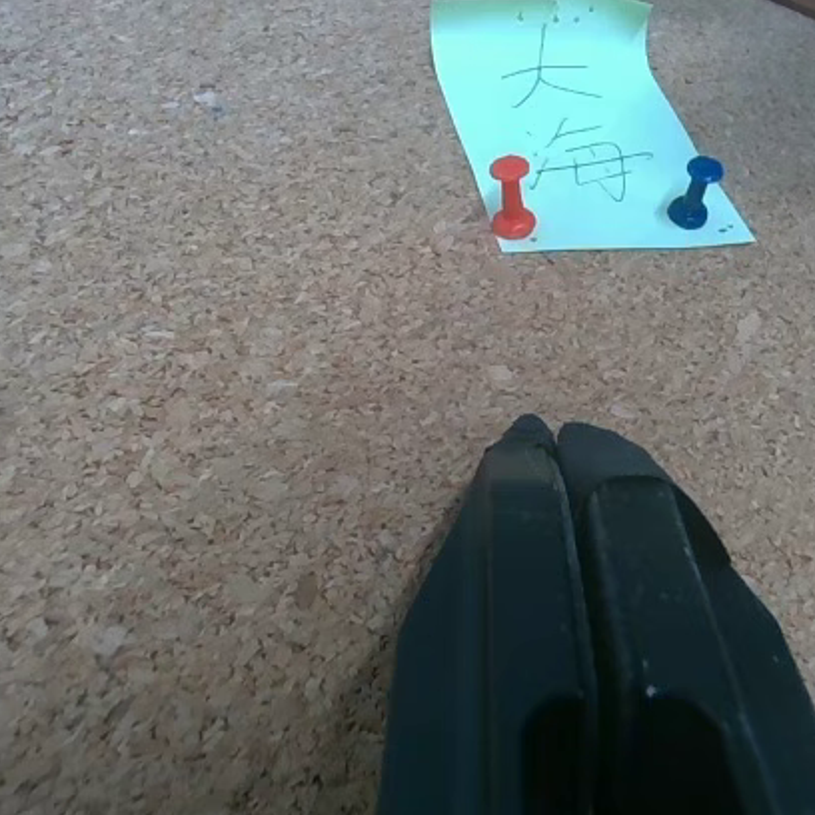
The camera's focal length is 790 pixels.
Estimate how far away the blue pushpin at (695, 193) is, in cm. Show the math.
True size: about 1.4 cm
Edges: (681, 227), (711, 157)
Size in the image = sqrt((711 - 681)^2 + (227 - 157)^2) = 76 px
Distance = focal length * true size / size in the image = 790 * 1.4 / 76 = 14.6 cm
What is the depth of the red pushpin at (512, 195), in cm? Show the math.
True size: about 1.5 cm
Edges: (511, 154), (514, 238)
Size in the image = sqrt((514 - 511)^2 + (238 - 154)^2) = 84 px
Distance = focal length * true size / size in the image = 790 * 1.5 / 84 = 14.1 cm
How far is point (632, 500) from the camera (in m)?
0.080
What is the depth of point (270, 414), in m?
0.106
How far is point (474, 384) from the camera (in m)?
0.115
